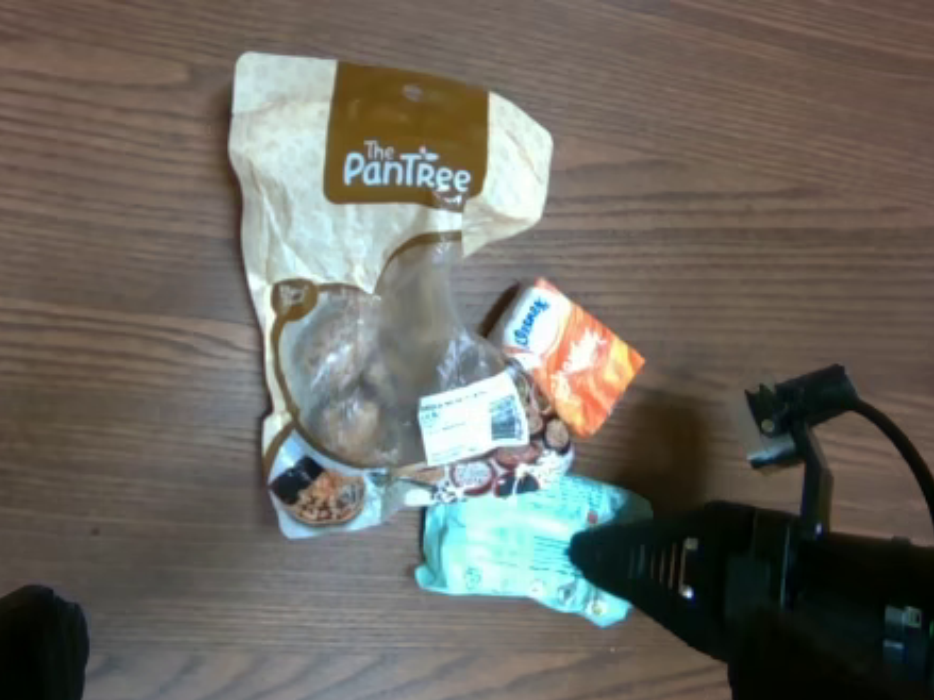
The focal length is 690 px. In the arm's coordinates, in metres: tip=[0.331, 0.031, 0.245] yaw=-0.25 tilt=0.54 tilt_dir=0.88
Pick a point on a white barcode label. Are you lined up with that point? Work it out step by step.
White barcode label: pixel (471, 418)
Spot straight below the gripper: (271, 468)
Gap right in the image ≈ 0.085 m
Gap up in the image ≈ 0.025 m
Image right, in the arm's axes = (cos(yaw), sin(yaw)) = (cos(-0.25), sin(-0.25)) = (0.969, -0.247)
Image up, in the arm's axes = (-sin(yaw), cos(yaw)) = (0.247, 0.969)
Move = gap right · image right + gap up · image up = 0.085 · (0.969, -0.247) + 0.025 · (0.247, 0.969) = (0.089, 0.003) m
Target = tip + move = (0.331, 0.031) + (0.089, 0.003) = (0.420, 0.034) m
Distance to move = √(0.089² + 0.003²) = 0.089 m
Lined up (within 0.02 m)? 0.089 ≥ 0.02, so no
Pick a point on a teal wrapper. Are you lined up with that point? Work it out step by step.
Teal wrapper: pixel (494, 539)
Spot straight below the gripper: (271, 468)
Gap right in the image ≈ 0.109 m
Gap up in the image ≈ -0.035 m
Image right, in the arm's axes = (cos(yaw), sin(yaw)) = (cos(-0.25), sin(-0.25)) = (0.969, -0.247)
Image up, in the arm's axes = (-sin(yaw), cos(yaw)) = (0.247, 0.969)
Move = gap right · image right + gap up · image up = 0.109 · (0.969, -0.247) + (-0.035) · (0.247, 0.969) = (0.097, -0.061) m
Target = tip + move = (0.331, 0.031) + (0.097, -0.061) = (0.428, -0.030) m
Distance to move = √(0.097² + (-0.061)²) = 0.115 m
Lined up (within 0.02 m)? 0.115 ≥ 0.02, so no
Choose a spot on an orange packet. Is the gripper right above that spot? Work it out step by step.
Orange packet: pixel (579, 362)
Spot straight below the gripper: (271, 468)
Gap right in the image ≈ 0.152 m
Gap up in the image ≈ 0.053 m
Image right, in the arm's axes = (cos(yaw), sin(yaw)) = (cos(-0.25), sin(-0.25)) = (0.969, -0.247)
Image up, in the arm's axes = (-sin(yaw), cos(yaw)) = (0.247, 0.969)
Move = gap right · image right + gap up · image up = 0.152 · (0.969, -0.247) + 0.053 · (0.247, 0.969) = (0.160, 0.014) m
Target = tip + move = (0.331, 0.031) + (0.160, 0.014) = (0.491, 0.045) m
Distance to move = √(0.160² + 0.014²) = 0.161 m
Lined up (within 0.02 m)? 0.161 ≥ 0.02, so no
